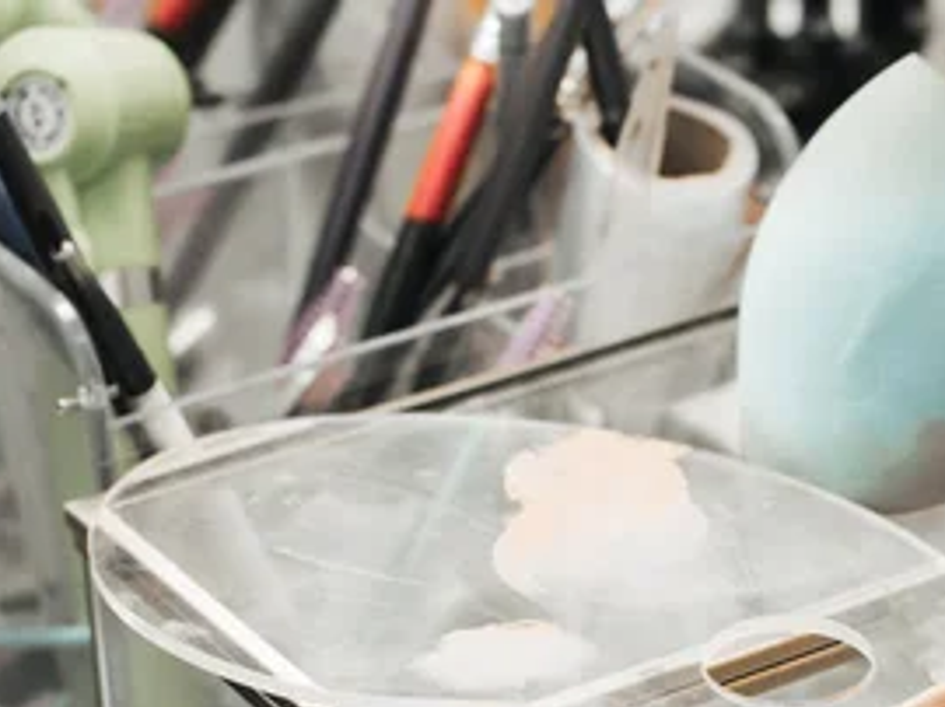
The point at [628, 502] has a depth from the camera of fifty-three centimetres.
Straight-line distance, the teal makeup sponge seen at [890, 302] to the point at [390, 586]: seven centimetres.
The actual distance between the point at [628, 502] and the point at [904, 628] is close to four centimetres.
